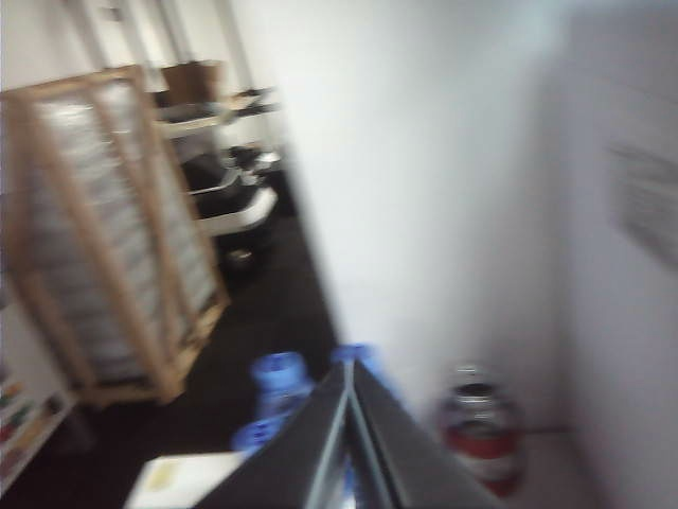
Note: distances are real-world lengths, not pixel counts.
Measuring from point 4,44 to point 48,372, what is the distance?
4.098 ft

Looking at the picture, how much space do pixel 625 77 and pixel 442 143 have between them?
0.146m

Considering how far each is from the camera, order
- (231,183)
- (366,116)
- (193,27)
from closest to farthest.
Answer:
(366,116) → (231,183) → (193,27)

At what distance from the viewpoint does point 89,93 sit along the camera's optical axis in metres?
1.631

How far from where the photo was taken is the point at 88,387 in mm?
1757

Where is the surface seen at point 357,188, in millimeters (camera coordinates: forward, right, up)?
(374, 7, 53)

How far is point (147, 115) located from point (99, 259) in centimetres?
68.5

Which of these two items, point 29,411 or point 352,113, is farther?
point 29,411

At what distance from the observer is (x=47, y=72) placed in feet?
6.596

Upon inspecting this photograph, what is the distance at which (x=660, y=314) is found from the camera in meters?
0.230

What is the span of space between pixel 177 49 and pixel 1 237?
2066 millimetres

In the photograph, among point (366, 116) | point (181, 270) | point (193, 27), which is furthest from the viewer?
point (193, 27)

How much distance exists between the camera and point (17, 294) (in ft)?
4.887

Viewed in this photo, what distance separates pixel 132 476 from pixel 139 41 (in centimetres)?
231.4

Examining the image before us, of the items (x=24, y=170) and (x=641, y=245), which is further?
(x=24, y=170)

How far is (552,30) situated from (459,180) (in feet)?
0.370

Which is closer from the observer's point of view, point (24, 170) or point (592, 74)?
point (592, 74)

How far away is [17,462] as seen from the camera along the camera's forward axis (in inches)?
55.82

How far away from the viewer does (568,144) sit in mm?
309

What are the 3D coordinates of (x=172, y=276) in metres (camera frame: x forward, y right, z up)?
(1.990, -0.727, -0.083)

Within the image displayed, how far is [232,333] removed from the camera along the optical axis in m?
2.047

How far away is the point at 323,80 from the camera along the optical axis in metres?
0.336

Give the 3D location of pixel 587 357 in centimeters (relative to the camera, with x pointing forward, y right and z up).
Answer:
(34.8, 17.2, -7.3)
